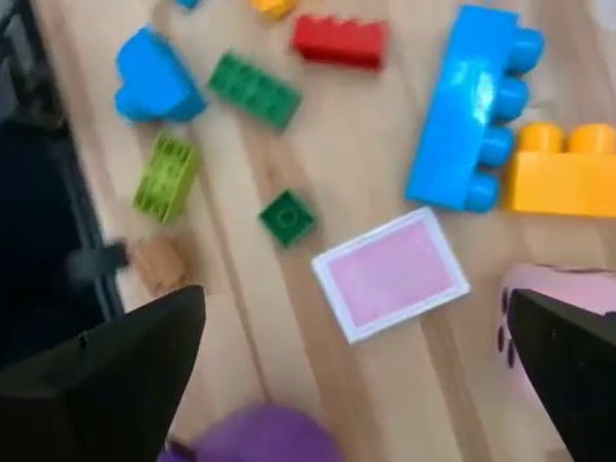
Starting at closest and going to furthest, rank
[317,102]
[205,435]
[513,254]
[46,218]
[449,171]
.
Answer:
[449,171]
[513,254]
[317,102]
[205,435]
[46,218]

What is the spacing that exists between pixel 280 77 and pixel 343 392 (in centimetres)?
24.4

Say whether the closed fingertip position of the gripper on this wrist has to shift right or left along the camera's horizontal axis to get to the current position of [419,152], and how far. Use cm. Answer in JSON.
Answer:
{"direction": "right", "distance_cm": 5.9}

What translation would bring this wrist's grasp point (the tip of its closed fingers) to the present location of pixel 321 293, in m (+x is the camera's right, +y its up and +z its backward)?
(-0.003, -0.028, -0.209)

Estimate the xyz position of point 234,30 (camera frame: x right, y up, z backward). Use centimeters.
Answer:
(-5.7, 15.7, -32.7)

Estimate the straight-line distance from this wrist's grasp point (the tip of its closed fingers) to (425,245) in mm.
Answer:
187

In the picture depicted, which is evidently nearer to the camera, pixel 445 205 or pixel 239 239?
pixel 445 205

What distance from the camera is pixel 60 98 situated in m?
0.356

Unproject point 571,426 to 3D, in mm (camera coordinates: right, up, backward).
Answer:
(54, -40, -83)

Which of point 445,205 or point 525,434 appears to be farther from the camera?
point 525,434

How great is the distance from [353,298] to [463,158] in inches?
4.69

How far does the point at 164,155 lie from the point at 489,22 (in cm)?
24.5

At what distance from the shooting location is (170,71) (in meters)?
0.305

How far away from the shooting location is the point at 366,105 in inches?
12.10

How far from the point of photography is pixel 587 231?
0.914 ft

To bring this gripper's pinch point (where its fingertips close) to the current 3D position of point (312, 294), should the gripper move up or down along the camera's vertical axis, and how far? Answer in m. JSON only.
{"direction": "down", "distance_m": 0.029}

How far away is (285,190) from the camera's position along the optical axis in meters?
0.298

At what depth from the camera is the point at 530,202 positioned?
10.19 inches

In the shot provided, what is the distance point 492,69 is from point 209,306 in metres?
0.265

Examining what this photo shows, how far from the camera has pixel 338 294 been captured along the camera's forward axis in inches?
11.61

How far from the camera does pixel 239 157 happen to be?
328mm

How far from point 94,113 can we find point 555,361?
375 mm

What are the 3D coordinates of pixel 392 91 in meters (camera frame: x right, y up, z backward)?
(0.061, 0.101, -0.303)

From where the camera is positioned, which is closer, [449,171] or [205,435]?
[449,171]

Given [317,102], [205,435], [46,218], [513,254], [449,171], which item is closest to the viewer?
[449,171]

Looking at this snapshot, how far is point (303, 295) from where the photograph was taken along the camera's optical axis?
0.321 metres

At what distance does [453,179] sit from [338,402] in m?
0.186
